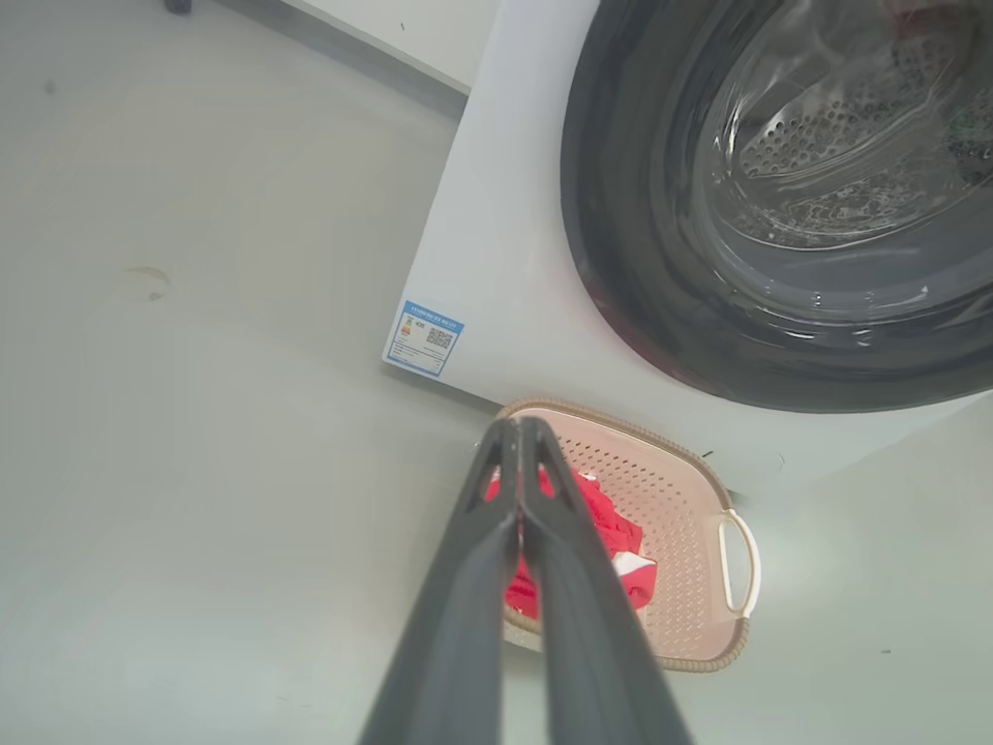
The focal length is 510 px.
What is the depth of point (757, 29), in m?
0.314
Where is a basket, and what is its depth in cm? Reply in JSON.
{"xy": [664, 489], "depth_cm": 62.2}
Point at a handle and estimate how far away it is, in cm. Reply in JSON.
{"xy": [742, 608], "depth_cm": 49.1}
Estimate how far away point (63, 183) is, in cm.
61.7
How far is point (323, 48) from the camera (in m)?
1.025
